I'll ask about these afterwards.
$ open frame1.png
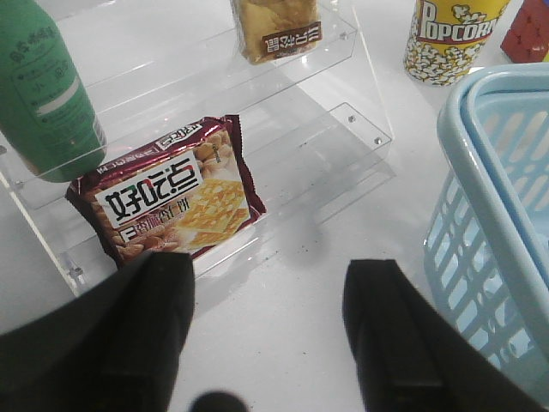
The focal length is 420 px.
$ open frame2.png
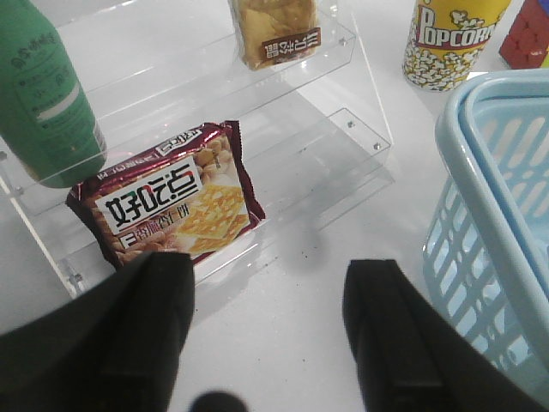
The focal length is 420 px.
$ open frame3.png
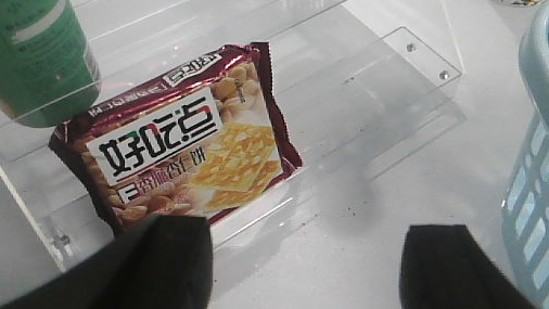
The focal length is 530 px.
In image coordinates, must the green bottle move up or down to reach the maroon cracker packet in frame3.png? down
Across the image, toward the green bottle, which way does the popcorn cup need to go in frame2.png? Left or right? left
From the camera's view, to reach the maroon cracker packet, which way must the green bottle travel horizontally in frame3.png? right
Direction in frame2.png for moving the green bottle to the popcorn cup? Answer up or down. up
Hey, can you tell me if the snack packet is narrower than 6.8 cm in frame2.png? no
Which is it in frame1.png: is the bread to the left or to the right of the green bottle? right
